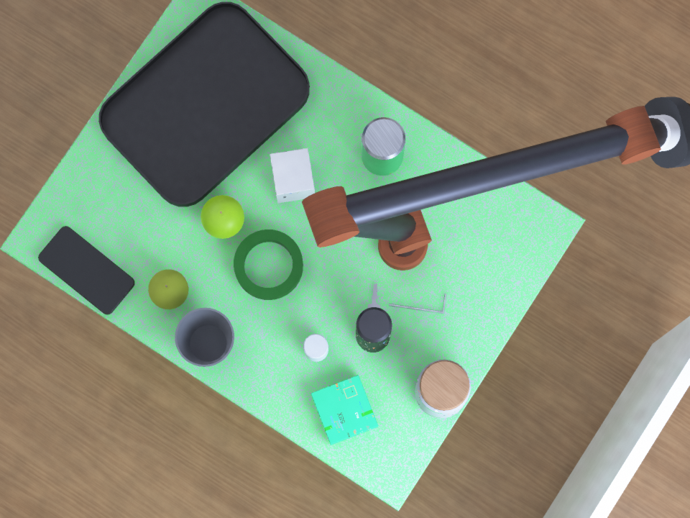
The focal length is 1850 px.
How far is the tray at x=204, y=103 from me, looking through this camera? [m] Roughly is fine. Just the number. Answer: 2.9
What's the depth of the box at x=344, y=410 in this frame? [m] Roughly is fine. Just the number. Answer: 2.8
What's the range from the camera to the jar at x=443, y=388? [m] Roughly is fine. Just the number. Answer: 2.7
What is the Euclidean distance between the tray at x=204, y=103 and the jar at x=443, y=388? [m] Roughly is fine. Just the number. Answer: 0.6
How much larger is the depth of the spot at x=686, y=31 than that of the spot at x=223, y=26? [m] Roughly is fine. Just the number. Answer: 0.6
